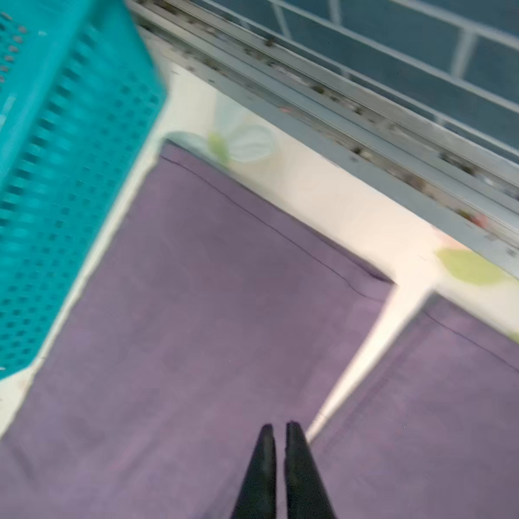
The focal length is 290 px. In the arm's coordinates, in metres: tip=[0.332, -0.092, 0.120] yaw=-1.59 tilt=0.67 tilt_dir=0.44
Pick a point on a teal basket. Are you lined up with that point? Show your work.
Teal basket: pixel (9, 96)
Spot straight below the gripper: (327, 368)
Gap right in the image ~ -0.341 m
Gap up in the image ~ 0.256 m
Image right, in the arm's axes = (cos(yaw), sin(yaw)) = (cos(-1.59), sin(-1.59)) = (-0.019, -1.000)
Image up, in the arm's axes = (-sin(yaw), cos(yaw)) = (1.000, -0.019)
Move = gap right * image right + gap up * image up = -0.341 * (-0.019, -1.000) + 0.256 * (1.000, -0.019) = (0.262, 0.336) m
Goal = tip + move = (0.332, -0.092) + (0.262, 0.336) = (0.594, 0.244) m
Length of the move = sqrt(0.262**2 + 0.336**2) = 0.426 m
Lined up (within 0.02 m)? 0.426 >= 0.02, so no
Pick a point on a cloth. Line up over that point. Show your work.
Cloth: pixel (225, 310)
Spot straight below the gripper: (327, 368)
Gap right in the image ~ -0.078 m
Gap up in the image ~ 0.037 m
Image right, in the arm's axes = (cos(yaw), sin(yaw)) = (cos(-1.59), sin(-1.59)) = (-0.019, -1.000)
Image up, in the arm's axes = (-sin(yaw), cos(yaw)) = (1.000, -0.019)
Move = gap right * image right + gap up * image up = -0.078 * (-0.019, -1.000) + 0.037 * (1.000, -0.019) = (0.038, 0.077) m
Goal = tip + move = (0.332, -0.092) + (0.038, 0.077) = (0.370, -0.015) m
Length of the move = sqrt(0.038**2 + 0.077**2) = 0.086 m
Already lined up (within 0.02 m)? 0.086 >= 0.02, so no
